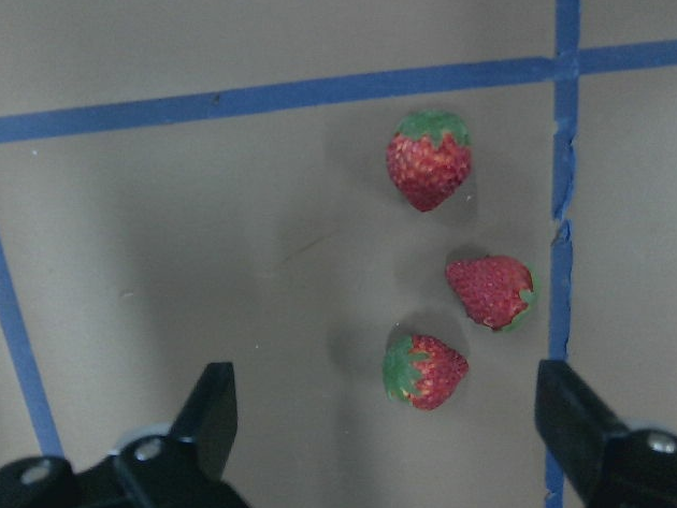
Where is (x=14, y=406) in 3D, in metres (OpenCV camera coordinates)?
(-0.129, 0.061, 0.203)

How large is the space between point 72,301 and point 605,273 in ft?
0.671

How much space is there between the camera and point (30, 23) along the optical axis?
0.527 feet

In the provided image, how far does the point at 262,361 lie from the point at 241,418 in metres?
0.027

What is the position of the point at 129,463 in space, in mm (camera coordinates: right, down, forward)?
(-39, 39, 95)

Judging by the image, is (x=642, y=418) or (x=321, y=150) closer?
(x=321, y=150)

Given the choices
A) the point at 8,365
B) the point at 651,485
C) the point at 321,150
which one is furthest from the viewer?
the point at 8,365

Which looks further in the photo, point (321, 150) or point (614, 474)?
point (321, 150)

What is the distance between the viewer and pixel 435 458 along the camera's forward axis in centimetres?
21.4

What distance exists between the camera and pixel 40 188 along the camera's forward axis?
0.177 m

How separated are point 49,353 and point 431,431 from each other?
156mm

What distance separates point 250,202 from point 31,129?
0.252 ft

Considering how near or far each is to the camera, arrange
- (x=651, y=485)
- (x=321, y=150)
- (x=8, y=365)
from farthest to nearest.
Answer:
(x=8, y=365) > (x=321, y=150) > (x=651, y=485)

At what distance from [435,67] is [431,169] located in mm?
35

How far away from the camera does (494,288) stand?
7.05 inches

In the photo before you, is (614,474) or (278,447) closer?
(614,474)

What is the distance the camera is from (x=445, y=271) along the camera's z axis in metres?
0.192

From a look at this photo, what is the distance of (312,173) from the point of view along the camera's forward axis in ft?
0.583

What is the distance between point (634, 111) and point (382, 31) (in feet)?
0.307

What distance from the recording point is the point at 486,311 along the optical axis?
0.602 ft

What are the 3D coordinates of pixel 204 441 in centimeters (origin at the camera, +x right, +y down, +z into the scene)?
(-3.0, 4.3, 11.5)

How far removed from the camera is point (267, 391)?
0.203m

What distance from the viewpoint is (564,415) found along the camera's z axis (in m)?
0.124
